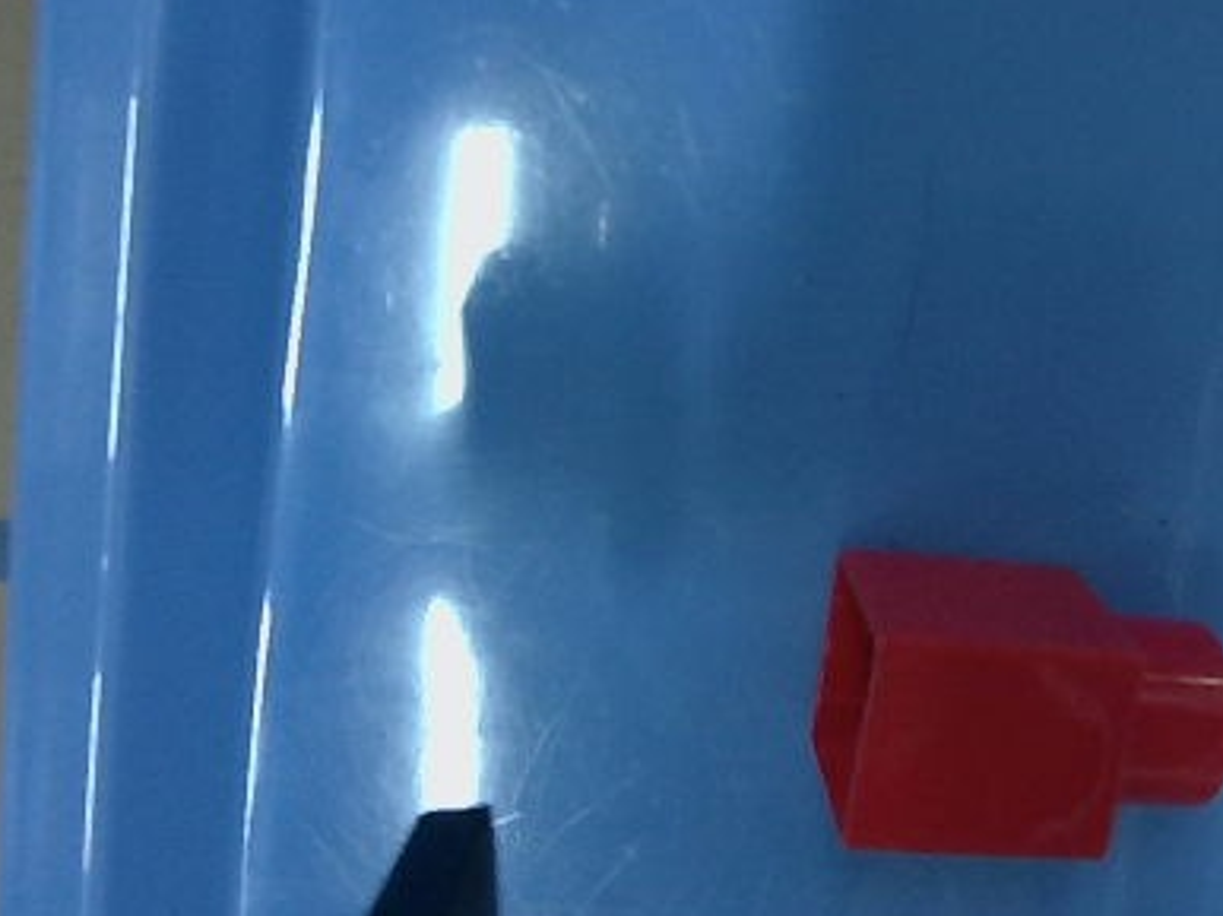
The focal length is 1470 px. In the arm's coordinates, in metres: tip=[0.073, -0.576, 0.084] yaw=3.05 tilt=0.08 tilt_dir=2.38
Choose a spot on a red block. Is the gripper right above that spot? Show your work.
Red block: pixel (996, 711)
Spot straight below the gripper: (834, 643)
Offset right in the picture ≈ 0.022 m
Offset up in the picture ≈ -0.006 m
Picture right, in the arm's axes = (cos(yaw), sin(yaw)) = (cos(3.05), sin(3.05)) = (-0.996, 0.091)
Picture up, in the arm's axes = (-sin(yaw), cos(yaw)) = (-0.091, -0.996)
Move = offset right × picture right + offset up × picture up = 0.022 × (-0.996, 0.091) + (-0.006) × (-0.091, -0.996) = (-0.021, 0.008) m
Goal = tip + move = (0.073, -0.576) + (-0.021, 0.008) = (0.052, -0.568) m
Length of the move = √((-0.021)² + 0.008²) = 0.022 m
Lined up (within 0.02 m)? 0.022 ≥ 0.02, so no
